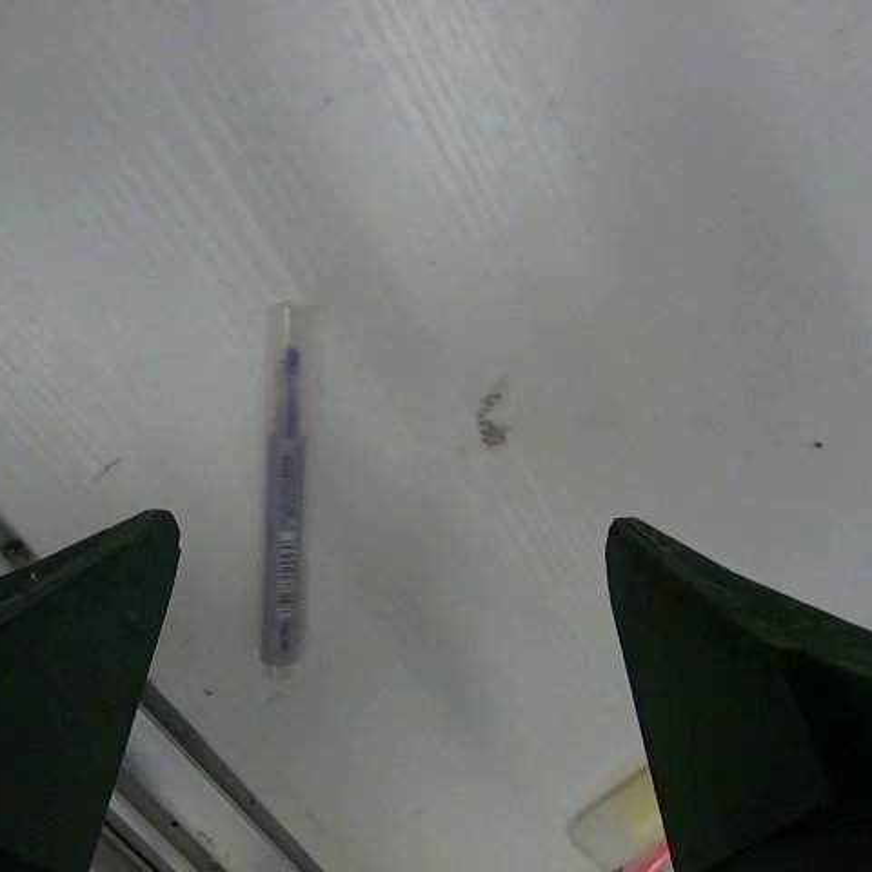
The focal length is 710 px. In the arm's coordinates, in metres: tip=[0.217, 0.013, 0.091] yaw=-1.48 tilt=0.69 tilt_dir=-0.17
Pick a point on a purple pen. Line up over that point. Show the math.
Purple pen: at (282, 636)
Where the gripper would land: (347, 448)
Error right in the image ≈ -0.022 m
Error up in the image ≈ -0.063 m
Image right, in the arm's axes = (cos(yaw), sin(yaw)) = (cos(-1.48), sin(-1.48)) = (0.091, -0.996)
Image up, in the arm's axes = (-sin(yaw), cos(yaw)) = (0.996, 0.091)
Move = error right × image right + error up × image up = -0.022 × (0.091, -0.996) + (-0.063) × (0.996, 0.091) = (-0.065, 0.016) m
New position = tip + move = (0.217, 0.013) + (-0.065, 0.016) = (0.152, 0.029) m
Distance to move = √((-0.065)² + 0.016²) = 0.067 m
Lined up already (within 0.02 m)? 0.067 ≥ 0.02, so no
